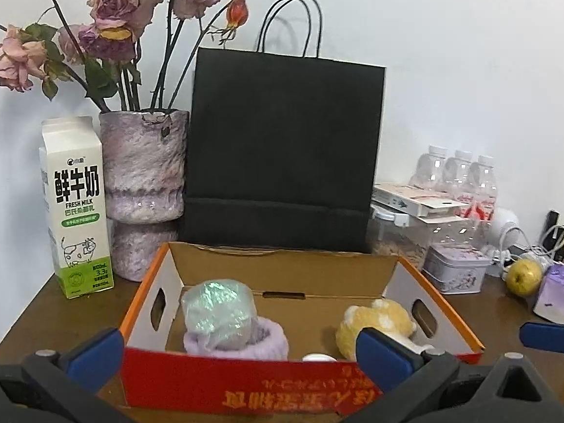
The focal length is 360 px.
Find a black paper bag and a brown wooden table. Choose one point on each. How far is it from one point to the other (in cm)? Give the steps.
Black paper bag: pixel (282, 151), depth: about 45.8 cm
Brown wooden table: pixel (48, 307), depth: about 42.3 cm
Offset in the image plane: about 36.6 cm
Depth offset = 45.8 - 42.3 = 3.5 cm
Total distance = sqrt(offset in the image plane^2 + depth offset^2) = sqrt(36.6^2 + 3.5^2) = 36.8 cm
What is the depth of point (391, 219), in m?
0.479
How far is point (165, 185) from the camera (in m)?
0.457
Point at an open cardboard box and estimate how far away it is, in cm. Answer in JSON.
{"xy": [258, 385], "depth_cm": 27.2}
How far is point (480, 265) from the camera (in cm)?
50.8
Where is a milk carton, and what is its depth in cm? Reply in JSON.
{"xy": [77, 209], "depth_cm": 41.7}
